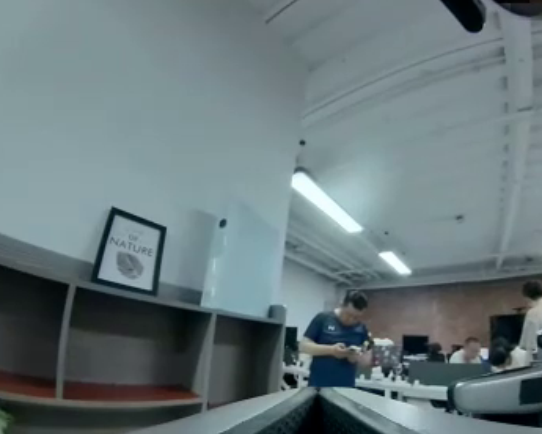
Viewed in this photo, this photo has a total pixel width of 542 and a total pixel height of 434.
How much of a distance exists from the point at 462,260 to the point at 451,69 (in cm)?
368.9

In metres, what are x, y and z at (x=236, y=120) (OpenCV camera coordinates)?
(-0.143, -0.392, 0.973)

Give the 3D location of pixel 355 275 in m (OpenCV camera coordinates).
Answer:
(1.783, 1.209, 4.669)

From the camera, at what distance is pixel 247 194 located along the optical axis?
3.012ft

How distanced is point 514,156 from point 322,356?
2.341 meters

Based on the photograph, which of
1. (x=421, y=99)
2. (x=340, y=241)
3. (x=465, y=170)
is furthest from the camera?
(x=340, y=241)

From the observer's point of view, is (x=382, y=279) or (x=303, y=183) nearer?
(x=303, y=183)

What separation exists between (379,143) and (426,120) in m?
0.461

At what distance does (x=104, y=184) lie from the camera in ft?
1.881

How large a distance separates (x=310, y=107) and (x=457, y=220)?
256.7cm

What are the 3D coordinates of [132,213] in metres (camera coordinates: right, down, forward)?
(-0.364, -0.022, 0.607)

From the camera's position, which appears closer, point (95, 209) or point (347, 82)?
point (95, 209)

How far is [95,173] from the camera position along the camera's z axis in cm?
56.2

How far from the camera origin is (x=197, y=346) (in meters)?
0.534

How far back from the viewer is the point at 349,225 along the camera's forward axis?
2.572 metres

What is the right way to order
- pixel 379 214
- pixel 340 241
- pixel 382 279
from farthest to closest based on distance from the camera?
1. pixel 382 279
2. pixel 340 241
3. pixel 379 214

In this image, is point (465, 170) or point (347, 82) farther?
point (465, 170)

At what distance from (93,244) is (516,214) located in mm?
3871

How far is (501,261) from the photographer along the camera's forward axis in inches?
121.52

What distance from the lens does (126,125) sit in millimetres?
650

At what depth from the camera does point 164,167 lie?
2.319 ft

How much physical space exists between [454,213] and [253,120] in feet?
9.581

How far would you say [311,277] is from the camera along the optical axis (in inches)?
188.22
